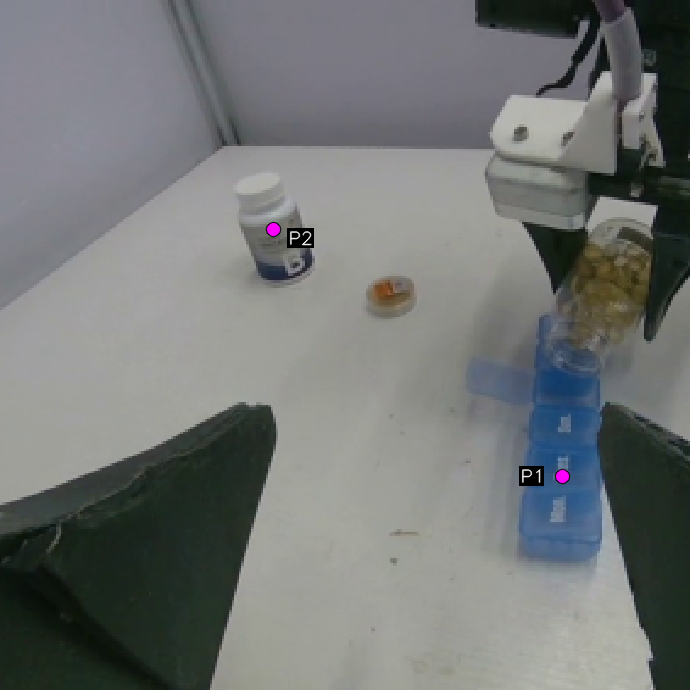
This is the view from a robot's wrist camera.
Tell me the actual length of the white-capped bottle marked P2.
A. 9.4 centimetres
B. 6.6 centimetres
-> A.
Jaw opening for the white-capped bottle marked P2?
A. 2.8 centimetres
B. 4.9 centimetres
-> B.
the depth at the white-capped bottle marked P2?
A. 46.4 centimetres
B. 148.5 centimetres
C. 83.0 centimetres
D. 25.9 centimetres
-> A.
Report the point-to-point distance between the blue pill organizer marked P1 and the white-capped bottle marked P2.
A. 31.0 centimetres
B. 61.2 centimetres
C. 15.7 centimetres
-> A.
